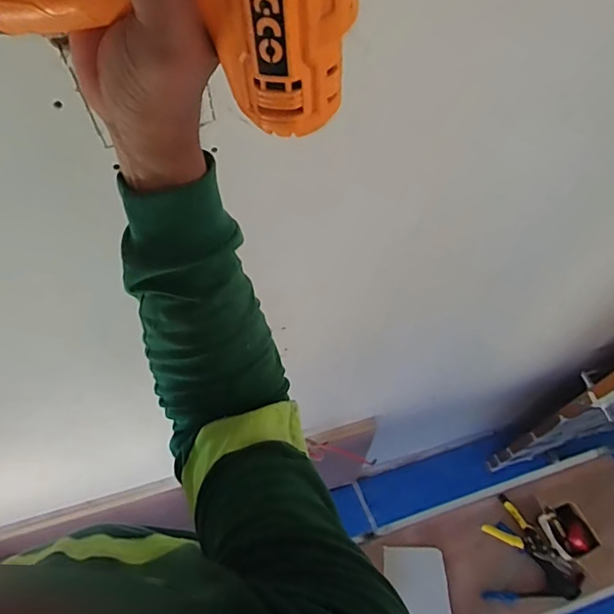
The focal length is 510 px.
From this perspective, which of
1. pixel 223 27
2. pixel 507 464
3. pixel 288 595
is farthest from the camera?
pixel 507 464

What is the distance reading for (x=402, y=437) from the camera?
2.02m

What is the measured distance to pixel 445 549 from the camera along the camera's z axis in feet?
4.50

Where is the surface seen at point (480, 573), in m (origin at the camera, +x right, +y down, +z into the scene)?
(0.451, 0.693, 1.318)

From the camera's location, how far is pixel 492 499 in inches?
55.91

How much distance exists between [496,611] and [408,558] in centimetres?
24.4

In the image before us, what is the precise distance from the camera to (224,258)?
339mm

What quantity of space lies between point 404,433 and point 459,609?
730mm

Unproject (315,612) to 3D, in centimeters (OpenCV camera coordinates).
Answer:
(0.4, 15.0, 25.0)

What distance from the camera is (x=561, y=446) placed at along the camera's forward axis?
2.01m

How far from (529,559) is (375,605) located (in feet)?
4.22

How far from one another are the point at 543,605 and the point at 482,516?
23.9cm

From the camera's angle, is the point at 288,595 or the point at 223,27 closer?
the point at 223,27

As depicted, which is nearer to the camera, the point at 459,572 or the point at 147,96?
the point at 147,96

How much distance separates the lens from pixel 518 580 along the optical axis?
4.272 ft

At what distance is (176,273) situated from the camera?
12.99 inches

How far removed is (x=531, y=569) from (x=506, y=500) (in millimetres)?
175

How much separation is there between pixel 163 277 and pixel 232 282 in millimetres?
46

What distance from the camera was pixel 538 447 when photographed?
6.514 ft

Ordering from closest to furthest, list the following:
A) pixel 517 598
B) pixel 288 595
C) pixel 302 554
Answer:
pixel 288 595
pixel 302 554
pixel 517 598

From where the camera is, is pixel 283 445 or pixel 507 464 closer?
pixel 283 445

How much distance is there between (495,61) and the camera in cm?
114.1

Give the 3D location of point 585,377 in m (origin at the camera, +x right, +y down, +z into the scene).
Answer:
(0.863, 0.218, 1.572)
